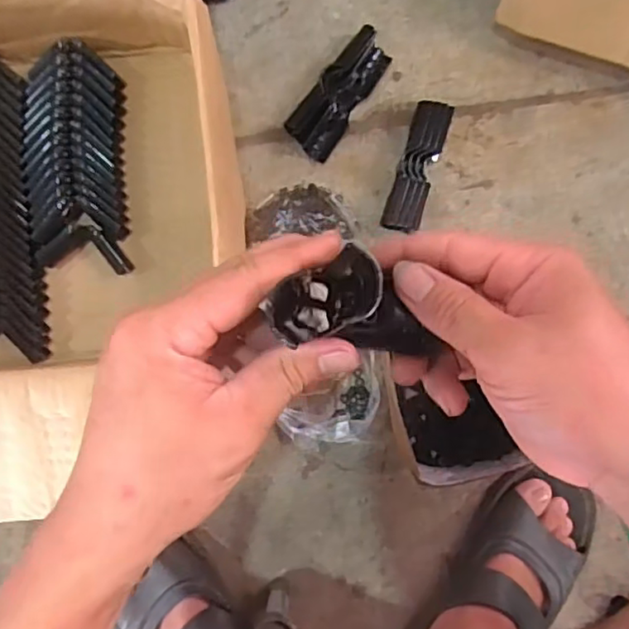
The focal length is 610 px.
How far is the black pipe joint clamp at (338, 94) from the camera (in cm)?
63.0
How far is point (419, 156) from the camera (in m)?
0.60
